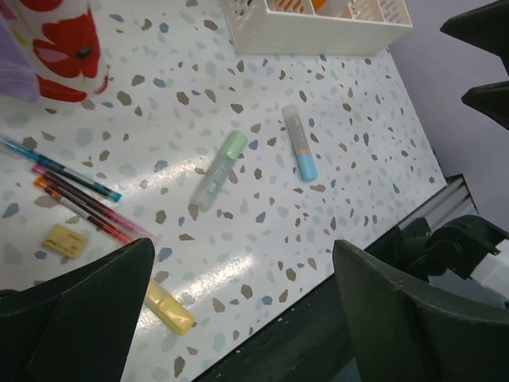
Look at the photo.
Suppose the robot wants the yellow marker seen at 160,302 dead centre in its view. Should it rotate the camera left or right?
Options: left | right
left
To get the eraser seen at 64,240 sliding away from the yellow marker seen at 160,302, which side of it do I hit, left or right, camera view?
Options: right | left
right
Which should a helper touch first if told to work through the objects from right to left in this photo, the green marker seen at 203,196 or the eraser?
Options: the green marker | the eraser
the green marker
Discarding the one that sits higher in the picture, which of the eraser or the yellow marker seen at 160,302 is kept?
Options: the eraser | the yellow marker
the yellow marker
